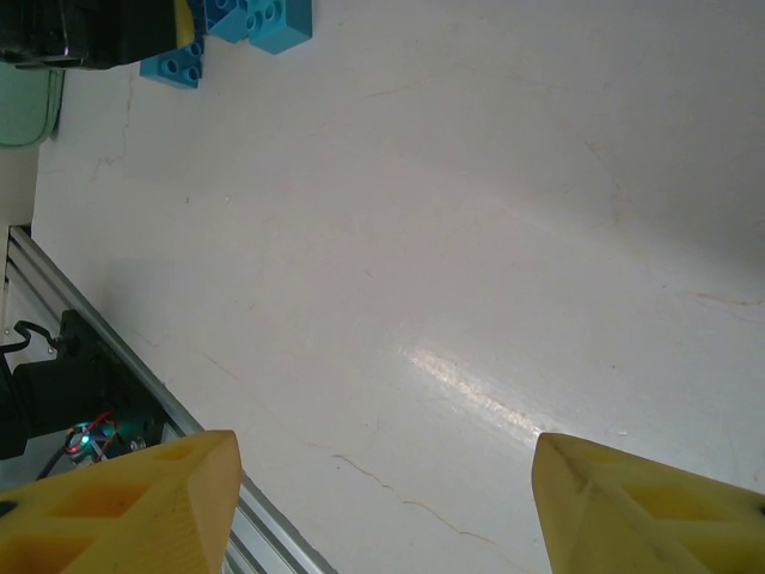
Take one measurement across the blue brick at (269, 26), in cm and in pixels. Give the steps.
True size ≈ 3.8 cm
Endpoints: (245, 26), (311, 26)
Apparent size = 311 - 245 = 66 px
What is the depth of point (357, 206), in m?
0.242
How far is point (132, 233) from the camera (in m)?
0.399
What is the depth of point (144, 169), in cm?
38.0
